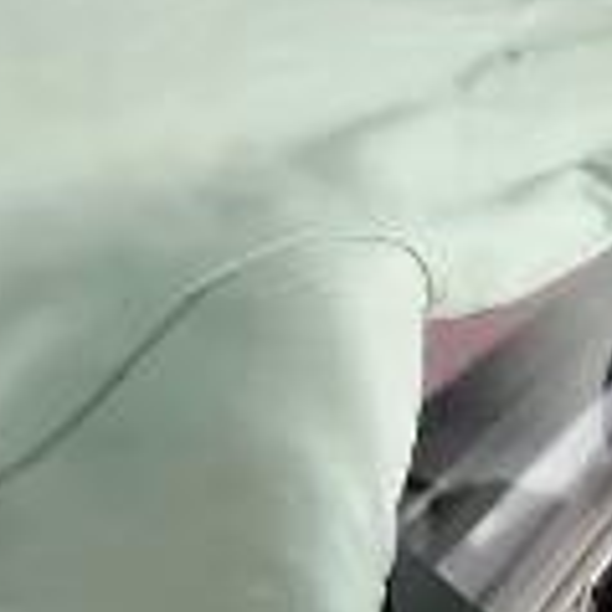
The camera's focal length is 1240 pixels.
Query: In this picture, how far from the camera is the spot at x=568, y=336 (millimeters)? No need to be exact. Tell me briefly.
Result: Roughly 701 mm from the viewpoint.
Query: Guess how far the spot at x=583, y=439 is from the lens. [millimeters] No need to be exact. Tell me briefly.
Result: It's 717 mm away.
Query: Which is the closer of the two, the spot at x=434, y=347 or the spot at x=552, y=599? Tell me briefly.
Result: The spot at x=434, y=347 sits closer.
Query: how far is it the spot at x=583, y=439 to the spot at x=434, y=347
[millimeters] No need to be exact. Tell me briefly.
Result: Approximately 199 mm.
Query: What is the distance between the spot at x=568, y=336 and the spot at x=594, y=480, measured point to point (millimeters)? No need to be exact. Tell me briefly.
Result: approx 109 mm
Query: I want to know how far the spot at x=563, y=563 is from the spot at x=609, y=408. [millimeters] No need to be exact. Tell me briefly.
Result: Best guess: 101 mm.
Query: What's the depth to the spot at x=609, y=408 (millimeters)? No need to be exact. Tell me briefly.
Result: About 749 mm.
